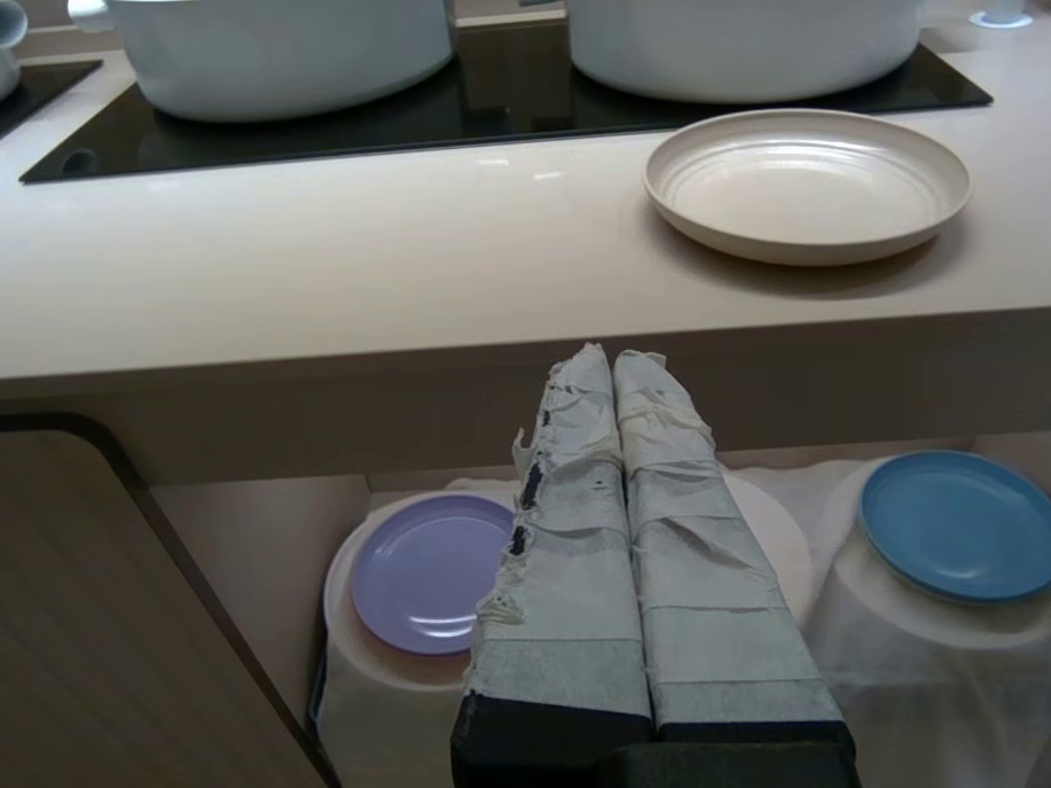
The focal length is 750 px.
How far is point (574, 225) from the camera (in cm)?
50.0
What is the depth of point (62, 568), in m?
0.54
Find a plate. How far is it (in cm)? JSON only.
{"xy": [809, 187], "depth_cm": 51.3}
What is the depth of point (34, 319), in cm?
46.9
